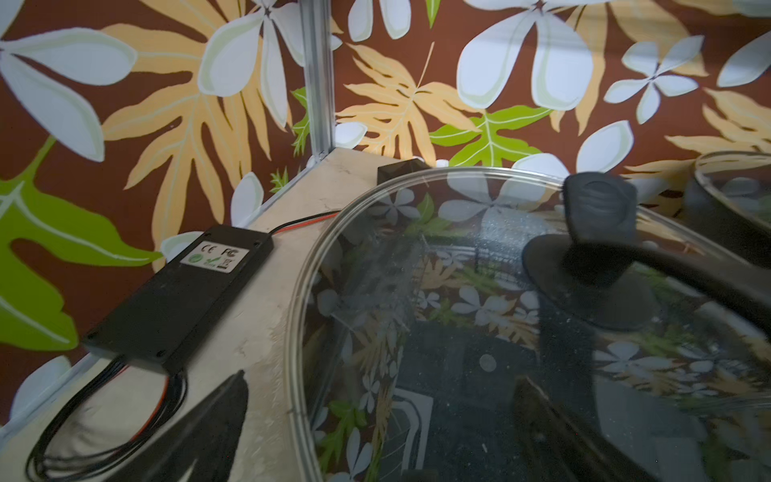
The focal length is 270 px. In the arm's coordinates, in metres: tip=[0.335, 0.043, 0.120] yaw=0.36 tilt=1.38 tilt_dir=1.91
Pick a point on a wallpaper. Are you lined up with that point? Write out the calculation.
Wallpaper: at (153, 127)
Where the gripper would land, going straight down: (369, 478)
Gap right in the image ~ -0.216 m
Gap up in the image ~ 0.217 m
Image right, in the arm's axes = (cos(yaw), sin(yaw)) = (cos(0.36), sin(0.36)) = (0.936, 0.352)
Image up, in the arm's axes = (-sin(yaw), cos(yaw)) = (-0.352, 0.936)
Move = gap right * image right + gap up * image up = -0.216 * (0.936, 0.352) + 0.217 * (-0.352, 0.936) = (-0.279, 0.127) m
Target = tip + move = (0.335, 0.043) + (-0.279, 0.127) = (0.056, 0.170) m
Length of the move = sqrt((-0.279)**2 + 0.127**2) = 0.307 m
Lined up (within 0.02 m)? 0.307 >= 0.02, so no
